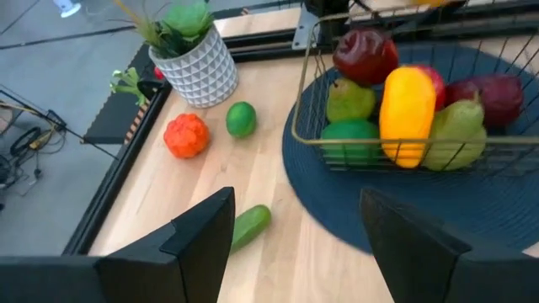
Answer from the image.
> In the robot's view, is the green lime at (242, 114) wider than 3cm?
Yes.
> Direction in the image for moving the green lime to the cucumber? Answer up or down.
down
